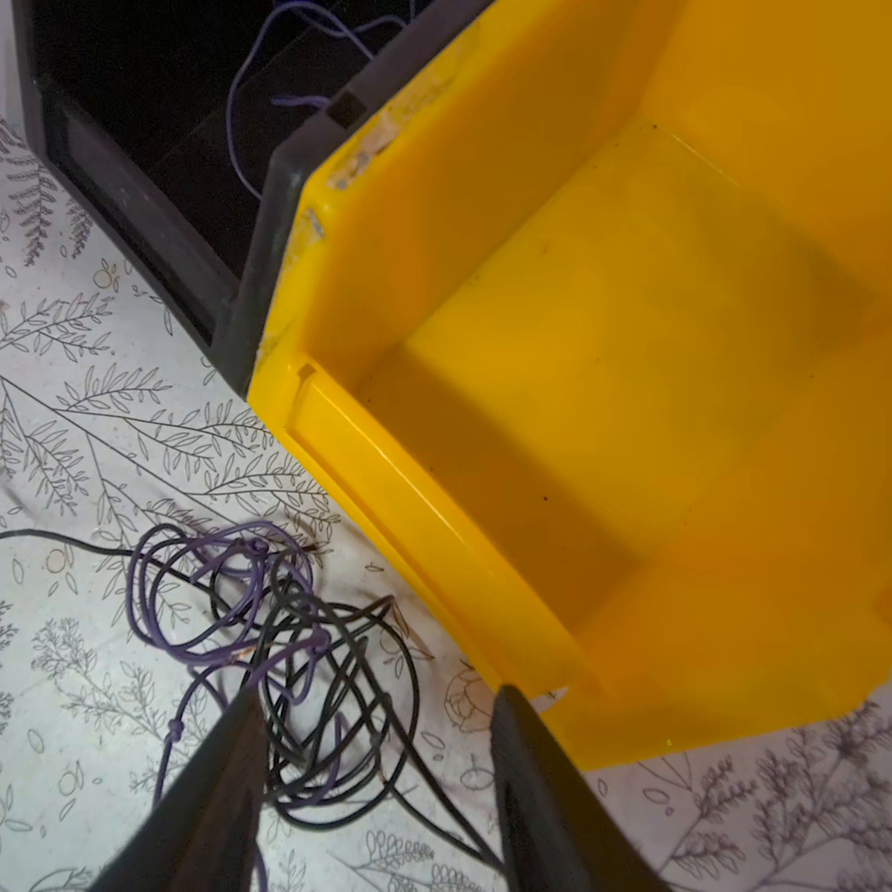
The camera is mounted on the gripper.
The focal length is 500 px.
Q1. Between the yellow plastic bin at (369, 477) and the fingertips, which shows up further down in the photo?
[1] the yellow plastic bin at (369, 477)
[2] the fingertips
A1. [2] the fingertips

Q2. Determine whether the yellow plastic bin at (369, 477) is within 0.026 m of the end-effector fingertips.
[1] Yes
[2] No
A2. [2] No

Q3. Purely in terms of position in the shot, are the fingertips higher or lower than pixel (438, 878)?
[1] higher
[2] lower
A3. [1] higher

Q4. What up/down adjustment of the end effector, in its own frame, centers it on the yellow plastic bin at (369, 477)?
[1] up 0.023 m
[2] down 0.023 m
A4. [1] up 0.023 m

